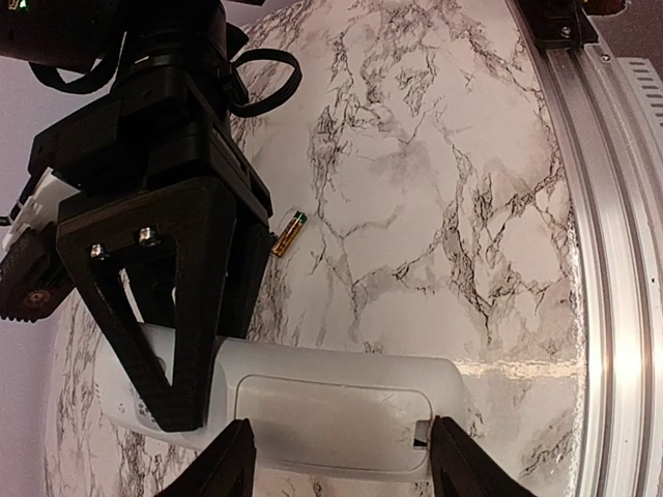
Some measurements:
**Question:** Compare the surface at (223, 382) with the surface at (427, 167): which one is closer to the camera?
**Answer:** the surface at (223, 382)

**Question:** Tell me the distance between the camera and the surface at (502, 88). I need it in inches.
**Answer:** about 10.4 inches

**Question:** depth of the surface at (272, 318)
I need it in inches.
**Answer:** about 11.1 inches

